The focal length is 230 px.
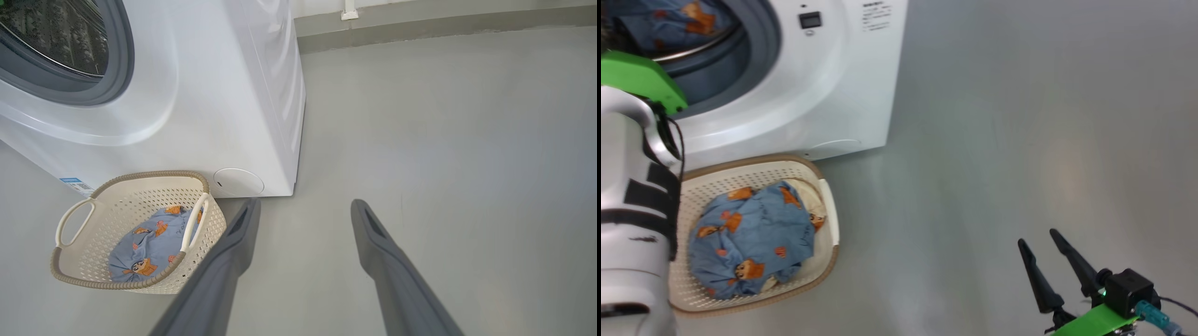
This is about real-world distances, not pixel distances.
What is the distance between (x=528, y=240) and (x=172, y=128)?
0.64 m

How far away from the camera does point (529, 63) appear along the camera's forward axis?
2.186 ft

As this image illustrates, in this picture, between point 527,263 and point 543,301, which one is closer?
point 543,301

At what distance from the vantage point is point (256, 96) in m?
0.32

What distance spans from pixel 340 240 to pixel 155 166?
0.41 m

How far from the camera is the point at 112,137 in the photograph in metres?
0.43

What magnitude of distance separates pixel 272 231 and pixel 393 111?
1.539 feet

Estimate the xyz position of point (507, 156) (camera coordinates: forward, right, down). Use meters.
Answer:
(0.488, 0.464, -0.021)

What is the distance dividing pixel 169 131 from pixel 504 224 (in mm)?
619

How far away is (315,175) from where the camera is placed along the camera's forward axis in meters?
0.56

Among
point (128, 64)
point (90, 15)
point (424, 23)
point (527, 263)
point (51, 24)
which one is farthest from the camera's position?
point (424, 23)

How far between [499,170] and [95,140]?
0.83 metres

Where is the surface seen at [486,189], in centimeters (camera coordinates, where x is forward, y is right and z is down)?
(45.2, 38.2, 4.8)

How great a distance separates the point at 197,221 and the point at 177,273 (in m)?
0.18

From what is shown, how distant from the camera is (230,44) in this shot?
0.27 meters

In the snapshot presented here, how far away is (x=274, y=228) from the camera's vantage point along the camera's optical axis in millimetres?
495

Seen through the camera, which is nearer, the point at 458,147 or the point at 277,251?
the point at 277,251

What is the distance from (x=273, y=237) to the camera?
0.48 m

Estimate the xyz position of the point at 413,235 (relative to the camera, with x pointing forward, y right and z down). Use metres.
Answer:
(0.426, 0.218, 0.130)

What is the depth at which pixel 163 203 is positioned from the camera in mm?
546

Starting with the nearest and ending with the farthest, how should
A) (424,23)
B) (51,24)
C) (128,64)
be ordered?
(128,64) → (51,24) → (424,23)

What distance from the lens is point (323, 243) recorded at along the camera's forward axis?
452mm

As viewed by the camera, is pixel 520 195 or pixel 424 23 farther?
pixel 424 23
